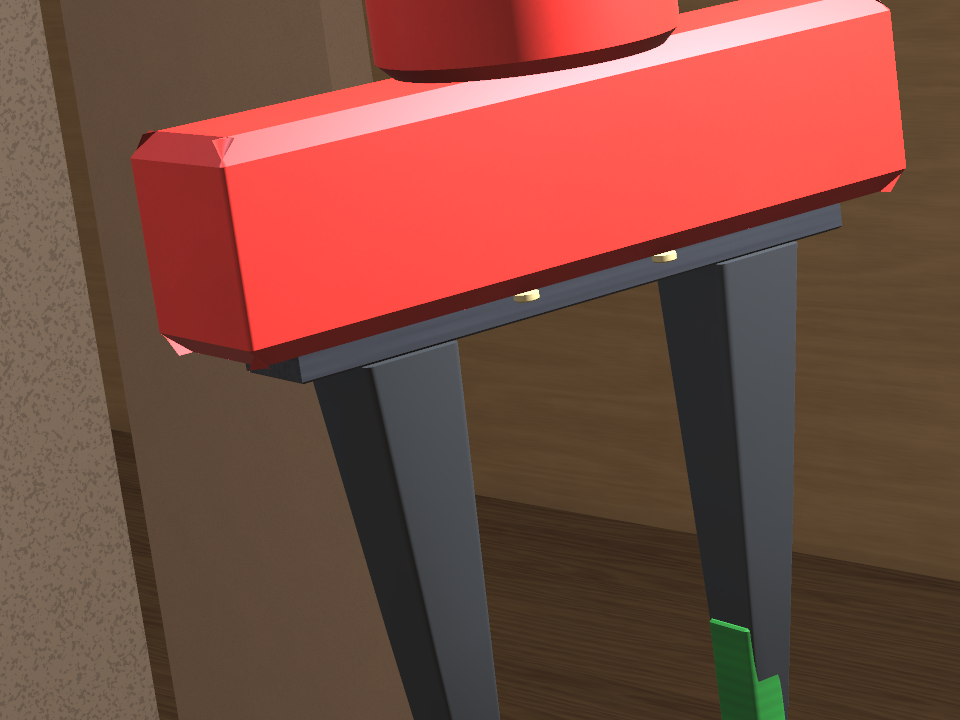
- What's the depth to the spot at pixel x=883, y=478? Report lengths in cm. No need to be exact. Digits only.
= 356
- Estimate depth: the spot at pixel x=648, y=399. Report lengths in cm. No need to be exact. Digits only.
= 387
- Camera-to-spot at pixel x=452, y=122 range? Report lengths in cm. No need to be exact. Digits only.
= 50
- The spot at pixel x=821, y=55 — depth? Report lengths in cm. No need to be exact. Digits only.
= 55
